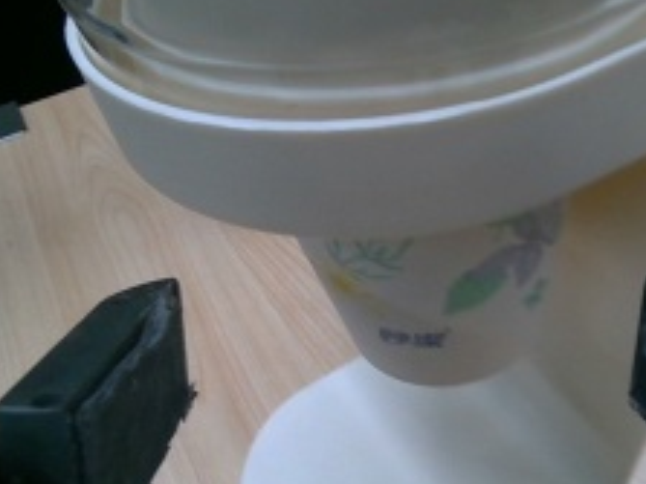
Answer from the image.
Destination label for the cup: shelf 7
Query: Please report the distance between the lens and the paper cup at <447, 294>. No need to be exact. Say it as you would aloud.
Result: five inches
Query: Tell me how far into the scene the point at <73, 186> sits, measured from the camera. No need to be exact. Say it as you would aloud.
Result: sixteen inches
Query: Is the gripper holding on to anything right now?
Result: Nothing that can be seen
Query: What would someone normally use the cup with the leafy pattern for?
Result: Drinking beverages
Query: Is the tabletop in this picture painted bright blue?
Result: No, the tabletop is a light wood colour.
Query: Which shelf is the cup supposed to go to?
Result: The cup should go to shelf 7.
